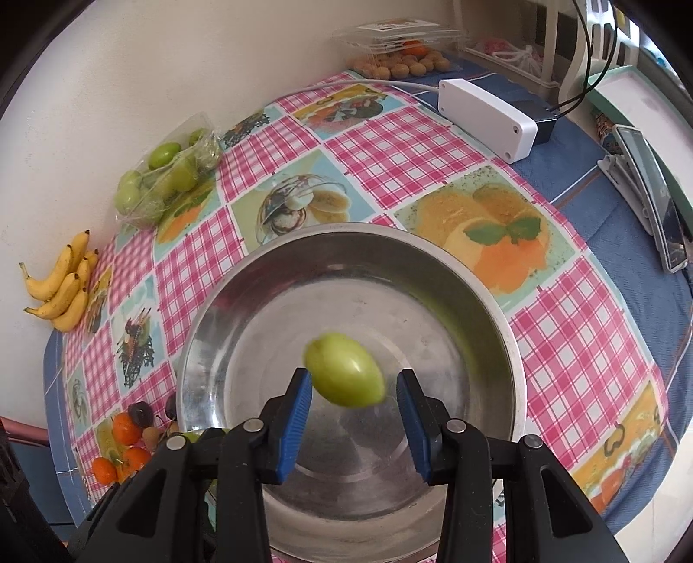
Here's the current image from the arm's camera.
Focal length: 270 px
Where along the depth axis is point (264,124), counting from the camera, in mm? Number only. 311
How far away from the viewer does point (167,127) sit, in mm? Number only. 279
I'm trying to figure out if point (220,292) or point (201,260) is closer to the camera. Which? point (220,292)
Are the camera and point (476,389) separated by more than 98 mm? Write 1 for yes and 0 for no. 1
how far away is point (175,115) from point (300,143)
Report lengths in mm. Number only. 247
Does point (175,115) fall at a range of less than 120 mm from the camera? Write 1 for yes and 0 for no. 0
